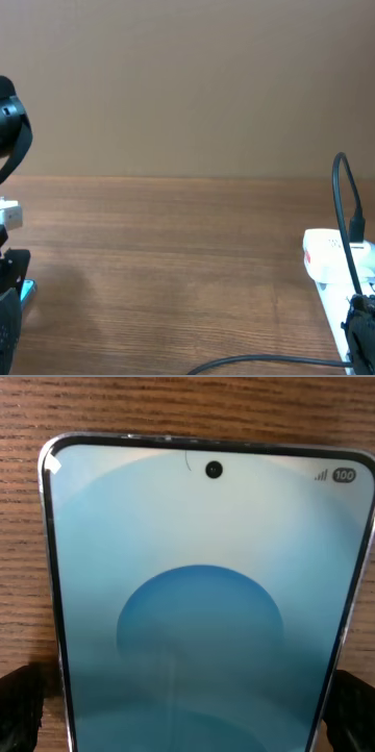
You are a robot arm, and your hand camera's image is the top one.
Checking: how far is the socket seen at (339, 273) from my camera right now?
a: 0.71 meters
b: 0.33 meters
c: 1.55 meters
Answer:
b
gripper has to go left to reach the socket seen at (339, 273)?
a: No
b: Yes
Answer:
a
